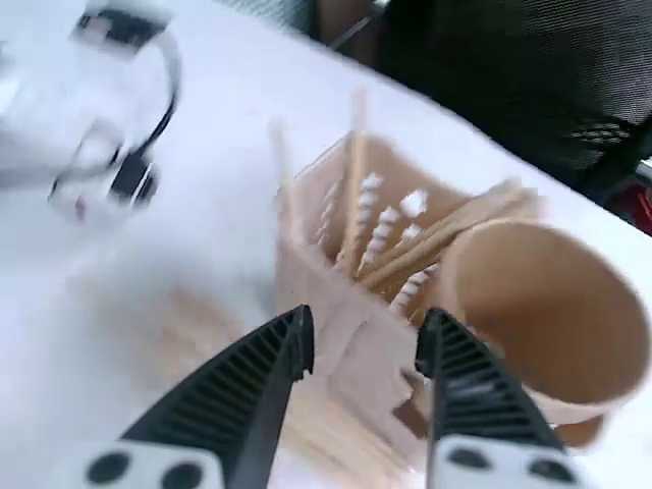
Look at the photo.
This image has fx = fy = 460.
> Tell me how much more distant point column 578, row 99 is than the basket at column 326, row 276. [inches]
17.9 in
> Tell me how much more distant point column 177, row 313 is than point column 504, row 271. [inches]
4.4 in
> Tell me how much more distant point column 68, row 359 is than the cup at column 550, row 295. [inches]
3.6 in
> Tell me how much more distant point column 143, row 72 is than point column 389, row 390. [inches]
8.4 in
